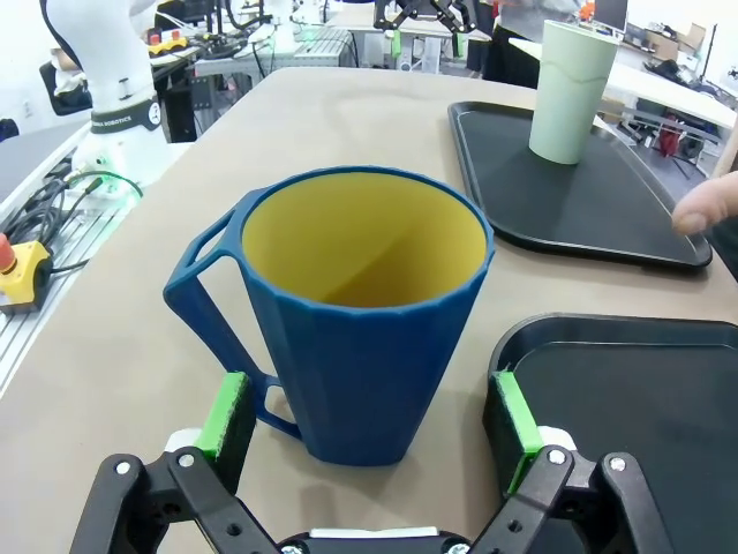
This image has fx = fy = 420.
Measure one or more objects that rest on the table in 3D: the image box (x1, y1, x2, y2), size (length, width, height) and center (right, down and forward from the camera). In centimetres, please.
- blue mug: [164, 166, 494, 466], [9.7, 7.6, 12.1], [-1.3, 2.5, 16.8] cm

